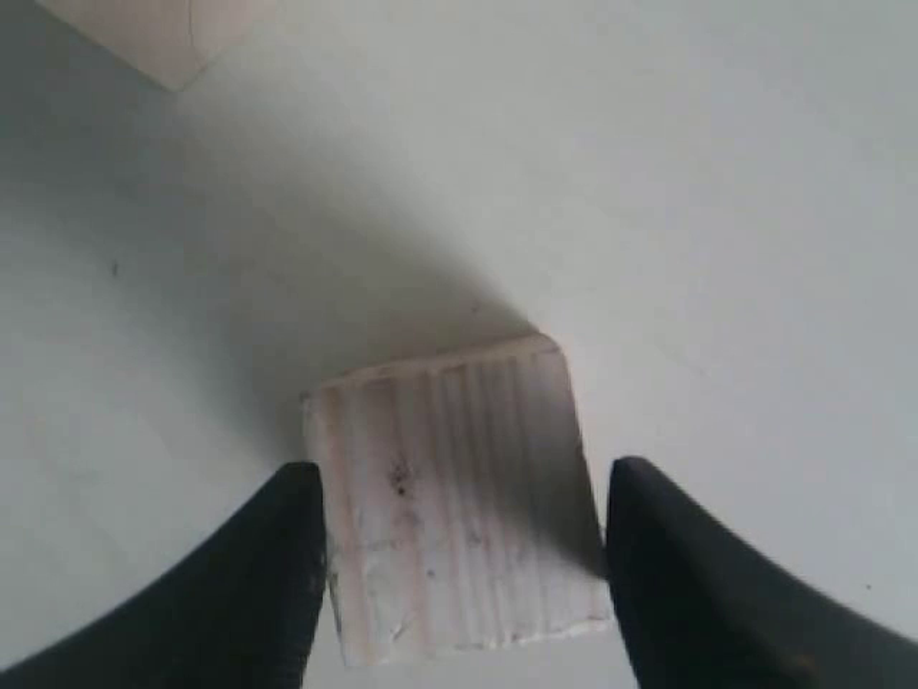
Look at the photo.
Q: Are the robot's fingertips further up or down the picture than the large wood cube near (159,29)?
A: Down.
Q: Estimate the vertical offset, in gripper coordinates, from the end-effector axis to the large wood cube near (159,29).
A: Up 78 mm.
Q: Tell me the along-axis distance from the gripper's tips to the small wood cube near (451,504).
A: Approximately 7 mm.
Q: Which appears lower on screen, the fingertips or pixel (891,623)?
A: Pixel (891,623).
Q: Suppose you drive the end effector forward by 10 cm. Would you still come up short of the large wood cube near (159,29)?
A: No.
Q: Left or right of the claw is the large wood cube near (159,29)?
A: Left.
